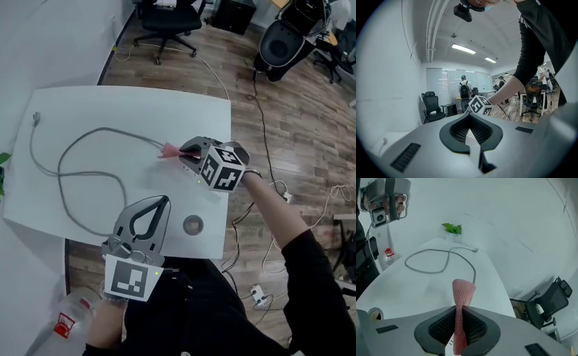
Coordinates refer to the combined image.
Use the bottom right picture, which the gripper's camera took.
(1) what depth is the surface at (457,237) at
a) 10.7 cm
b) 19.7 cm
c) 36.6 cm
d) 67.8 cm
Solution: d)
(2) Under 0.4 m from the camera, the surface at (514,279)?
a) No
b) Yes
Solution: a)
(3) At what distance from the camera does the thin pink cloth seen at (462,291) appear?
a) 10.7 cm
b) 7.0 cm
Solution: a)
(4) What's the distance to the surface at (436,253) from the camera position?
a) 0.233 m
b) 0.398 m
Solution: b)
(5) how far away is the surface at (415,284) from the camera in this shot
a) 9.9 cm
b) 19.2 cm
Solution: b)
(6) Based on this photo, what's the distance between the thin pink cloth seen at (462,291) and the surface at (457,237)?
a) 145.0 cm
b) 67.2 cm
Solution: b)
